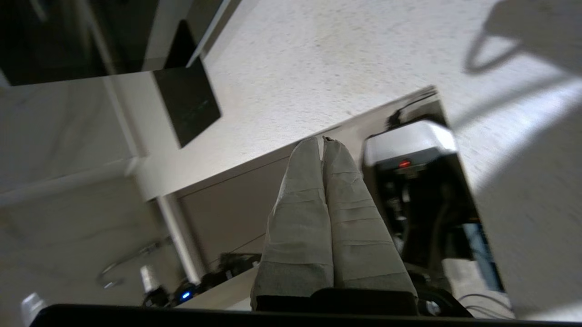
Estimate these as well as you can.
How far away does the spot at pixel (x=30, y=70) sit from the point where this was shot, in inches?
about 15.0 inches
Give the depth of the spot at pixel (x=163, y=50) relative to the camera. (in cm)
about 44.2 centimetres
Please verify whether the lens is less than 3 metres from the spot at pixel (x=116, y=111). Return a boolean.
true
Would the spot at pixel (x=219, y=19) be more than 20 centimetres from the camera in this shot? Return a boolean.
true
